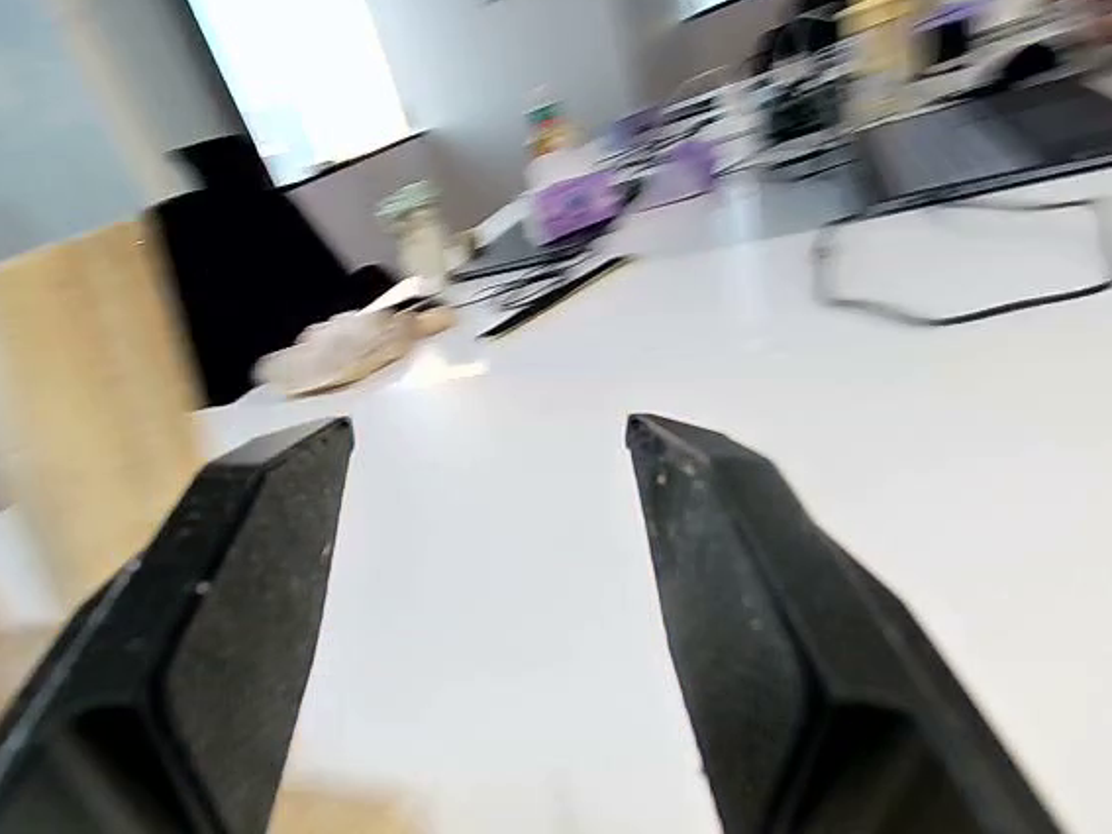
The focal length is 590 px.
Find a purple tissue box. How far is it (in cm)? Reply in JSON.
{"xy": [575, 205], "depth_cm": 83.7}
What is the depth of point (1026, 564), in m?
0.235
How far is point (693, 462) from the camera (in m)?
0.075
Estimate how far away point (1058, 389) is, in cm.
30.6
